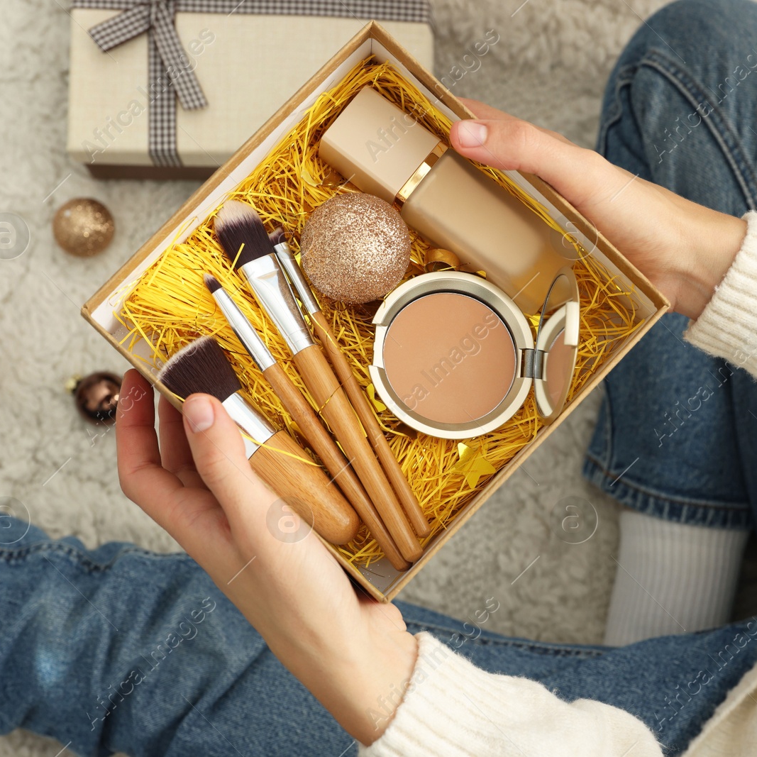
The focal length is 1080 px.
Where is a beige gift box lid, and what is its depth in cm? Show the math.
Pixel: (222, 73)
Edges: (69, 117), (426, 25)
Size in the image = sqrt((426 - 69)^2 + (117 - 25)^2) = 369 px
Actual size: about 21.9 cm
Distance from the camera = focal length * actual size / size in the image = 1080 * 21.9 / 369 = 64.1 cm
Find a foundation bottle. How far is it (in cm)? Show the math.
Pixel: (448, 199)
Edges: (339, 115), (573, 296)
Size in the image = sqrt((573 - 339)^2 + (296 - 115)^2) = 296 px
Actual size: about 13.3 cm
Distance from the camera = focal length * actual size / size in the image = 1080 * 13.3 / 296 = 48.5 cm
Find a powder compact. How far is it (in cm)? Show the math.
Pixel: (467, 355)
Edges: (374, 348), (572, 362)
Size in the image = sqrt((572 - 374)^2 + (362 - 348)^2) = 198 px
Actual size: about 9.1 cm
Distance from the camera = focal length * actual size / size in the image = 1080 * 9.1 / 198 = 49.6 cm
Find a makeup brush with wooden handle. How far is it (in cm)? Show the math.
Pixel: (311, 360)
Edges: (225, 203), (416, 557)
Size in the image = sqrt((416 - 225)^2 + (557 - 203)^2) = 402 px
Actual size: about 17.6 cm
Distance from the camera = focal length * actual size / size in the image = 1080 * 17.6 / 402 = 47.3 cm
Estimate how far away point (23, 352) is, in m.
0.690
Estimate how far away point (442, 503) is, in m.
0.484
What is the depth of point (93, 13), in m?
0.642
